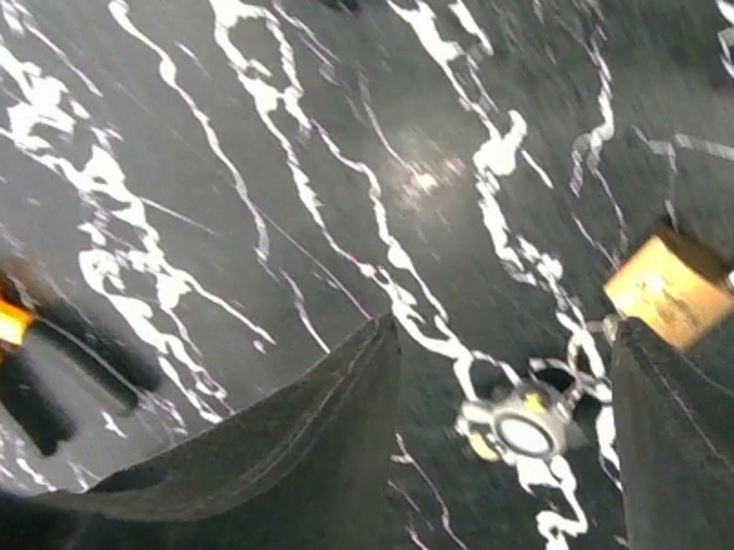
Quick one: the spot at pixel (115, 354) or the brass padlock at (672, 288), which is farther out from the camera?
The spot at pixel (115, 354) is farther.
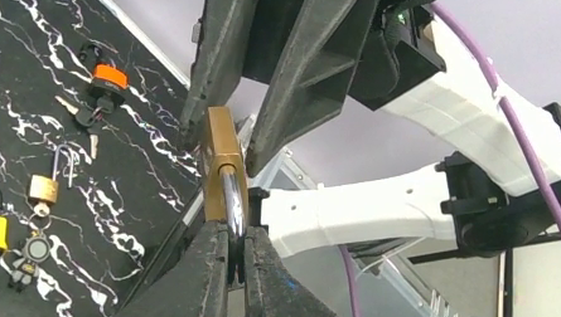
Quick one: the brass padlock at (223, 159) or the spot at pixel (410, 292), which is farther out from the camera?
The spot at pixel (410, 292) is farther.
